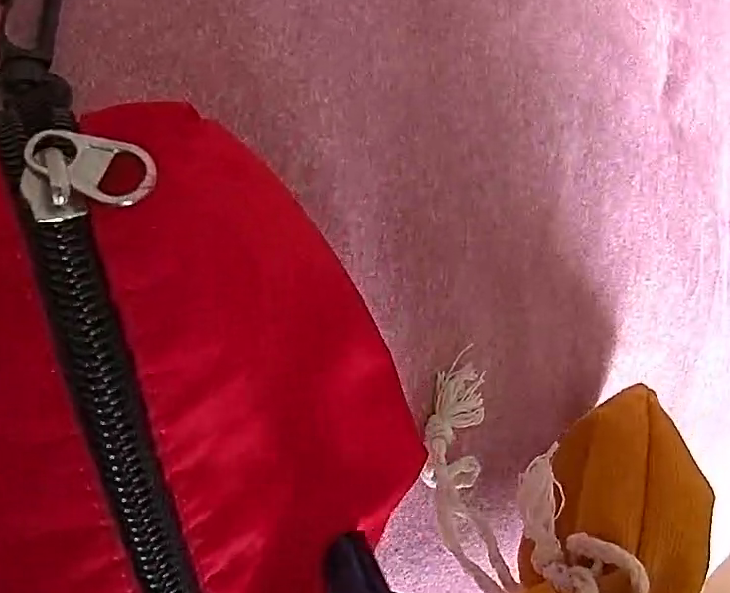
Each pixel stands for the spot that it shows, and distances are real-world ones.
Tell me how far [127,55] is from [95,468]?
8.5 cm

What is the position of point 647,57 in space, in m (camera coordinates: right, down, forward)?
(0.131, -0.109, 0.239)

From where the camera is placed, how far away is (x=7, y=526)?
0.072 metres

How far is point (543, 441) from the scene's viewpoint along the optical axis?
20.7cm

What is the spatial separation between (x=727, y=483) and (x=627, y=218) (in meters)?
0.245

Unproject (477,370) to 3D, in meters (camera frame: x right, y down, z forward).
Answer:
(0.034, 0.021, 0.182)

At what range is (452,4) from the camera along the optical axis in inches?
6.56

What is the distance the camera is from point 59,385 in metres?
0.075

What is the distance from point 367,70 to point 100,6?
0.067m

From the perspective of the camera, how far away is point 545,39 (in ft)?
0.636

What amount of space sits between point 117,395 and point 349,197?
86 mm

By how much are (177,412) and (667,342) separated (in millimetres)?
242

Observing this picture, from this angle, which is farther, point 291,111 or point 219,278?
point 291,111

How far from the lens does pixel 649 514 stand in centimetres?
13.7

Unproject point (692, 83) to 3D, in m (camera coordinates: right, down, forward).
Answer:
(0.173, -0.113, 0.269)

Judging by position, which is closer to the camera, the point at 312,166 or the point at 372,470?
the point at 372,470

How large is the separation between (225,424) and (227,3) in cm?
9.5

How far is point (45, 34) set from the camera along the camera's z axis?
100mm

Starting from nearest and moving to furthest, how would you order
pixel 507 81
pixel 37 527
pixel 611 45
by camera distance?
pixel 37 527 < pixel 507 81 < pixel 611 45

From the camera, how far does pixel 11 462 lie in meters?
0.073

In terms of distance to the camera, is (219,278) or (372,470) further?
(372,470)

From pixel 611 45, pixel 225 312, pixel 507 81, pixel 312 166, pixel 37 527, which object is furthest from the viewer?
pixel 611 45

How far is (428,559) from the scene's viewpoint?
178 mm
